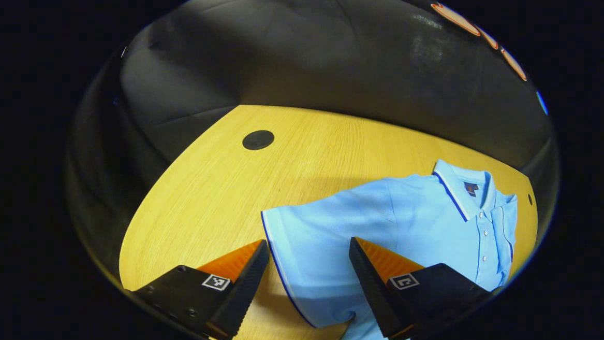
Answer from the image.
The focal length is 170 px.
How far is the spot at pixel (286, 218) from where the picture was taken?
Around 15.4 cm.

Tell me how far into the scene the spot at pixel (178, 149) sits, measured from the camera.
Around 41.4 cm.

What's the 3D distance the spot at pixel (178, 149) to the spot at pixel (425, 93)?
Around 64.9 cm.

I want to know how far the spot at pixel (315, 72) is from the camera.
Around 24.2 cm.

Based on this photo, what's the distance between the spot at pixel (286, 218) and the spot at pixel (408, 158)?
Around 19.9 cm.

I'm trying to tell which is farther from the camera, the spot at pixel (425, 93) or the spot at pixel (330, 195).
The spot at pixel (425, 93).

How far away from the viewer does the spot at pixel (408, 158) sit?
Around 21.3 cm.

